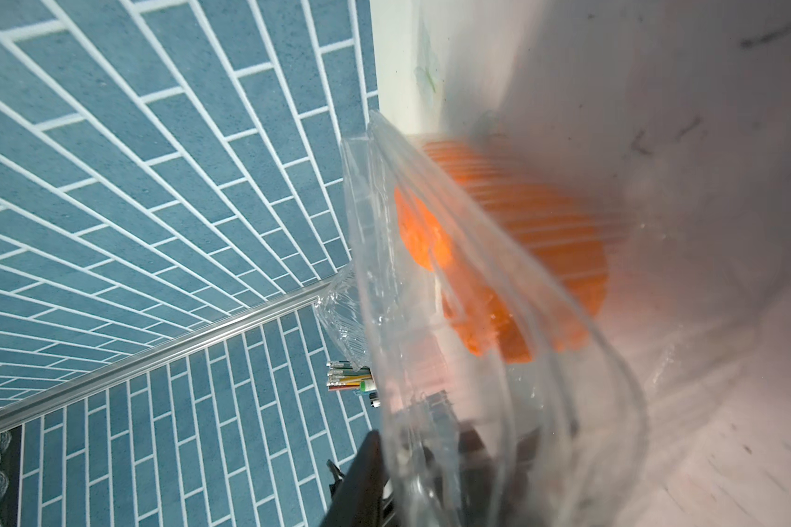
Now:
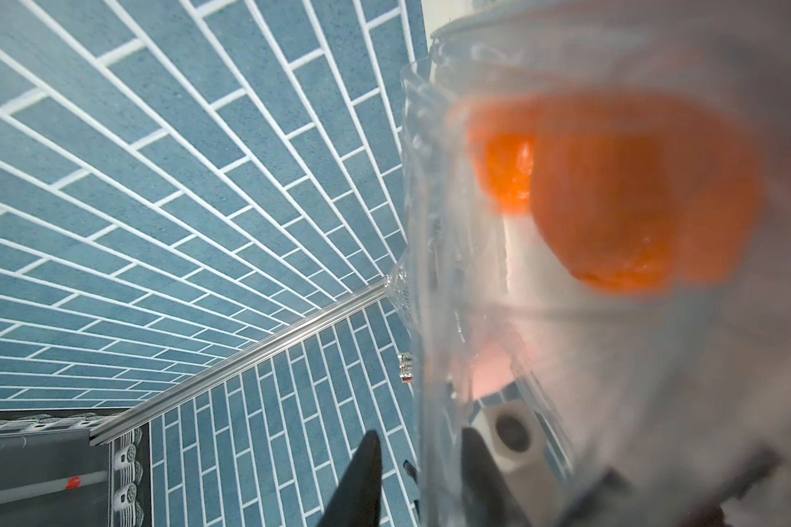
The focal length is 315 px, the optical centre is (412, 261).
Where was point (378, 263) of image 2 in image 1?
[315, 267]
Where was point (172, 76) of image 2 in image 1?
[96, 63]
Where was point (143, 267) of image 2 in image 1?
[35, 254]
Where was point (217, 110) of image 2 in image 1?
[148, 104]
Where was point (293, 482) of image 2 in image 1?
[202, 490]
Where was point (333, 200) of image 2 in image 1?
[272, 203]
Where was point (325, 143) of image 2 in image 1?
[267, 150]
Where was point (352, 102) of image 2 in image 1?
[299, 115]
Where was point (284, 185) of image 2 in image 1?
[218, 184]
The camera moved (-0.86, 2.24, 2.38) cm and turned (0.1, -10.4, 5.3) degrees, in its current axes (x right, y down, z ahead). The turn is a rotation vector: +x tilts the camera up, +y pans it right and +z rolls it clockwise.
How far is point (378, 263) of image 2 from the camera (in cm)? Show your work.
Same point in image 1: (315, 267)
Lens distortion: small
With the camera's turn undone = (315, 267) rotated by (-0.1, 10.4, -5.3) degrees = (376, 273)
Parallax in y = 273 - 263 = 10 px
Pixels from centre = 273 - 261 = 12 px
Depth = (focal length × move down - pixels from centre × move ahead) / parallax = (315 × 2.24 - 12 × 2.38) / 10 = (705.6 - 28.56) / 10 = 677.04 / 10 = 67.7 cm
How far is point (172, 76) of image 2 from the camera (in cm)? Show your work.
Same point in image 1: (96, 63)
Lens distortion: small, but non-square pixels can throw off triangulation
Depth ≈ 26.4 cm
